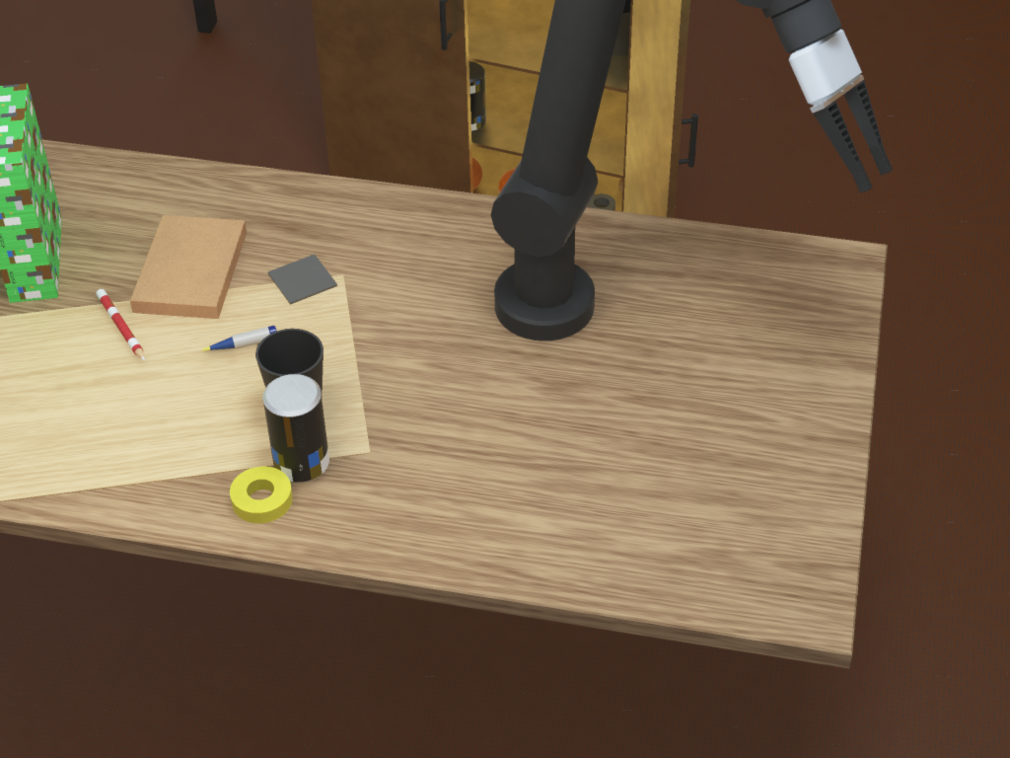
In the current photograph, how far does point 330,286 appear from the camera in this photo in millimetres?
2304

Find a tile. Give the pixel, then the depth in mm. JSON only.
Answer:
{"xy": [302, 278], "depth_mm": 2315}

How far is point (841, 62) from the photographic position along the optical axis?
1.91 m

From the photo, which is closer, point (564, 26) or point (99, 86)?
point (564, 26)

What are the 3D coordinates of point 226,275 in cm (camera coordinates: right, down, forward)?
(-36.1, -13.3, 229.3)

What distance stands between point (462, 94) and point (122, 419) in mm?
1326

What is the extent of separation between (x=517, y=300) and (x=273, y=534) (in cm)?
44.8

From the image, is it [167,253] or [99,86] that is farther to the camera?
[99,86]

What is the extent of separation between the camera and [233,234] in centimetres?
234.9

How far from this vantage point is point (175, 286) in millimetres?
2279

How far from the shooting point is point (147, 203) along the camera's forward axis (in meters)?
2.43

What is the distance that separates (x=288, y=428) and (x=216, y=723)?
0.88 meters

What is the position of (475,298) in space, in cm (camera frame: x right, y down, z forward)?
(-3.8, -10.4, 229.3)

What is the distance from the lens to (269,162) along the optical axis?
3.66 meters

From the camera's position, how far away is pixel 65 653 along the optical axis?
9.225 feet

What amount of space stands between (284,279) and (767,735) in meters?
1.03

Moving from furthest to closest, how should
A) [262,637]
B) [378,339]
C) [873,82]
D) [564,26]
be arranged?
[873,82]
[262,637]
[378,339]
[564,26]

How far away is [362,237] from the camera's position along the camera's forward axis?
2379mm
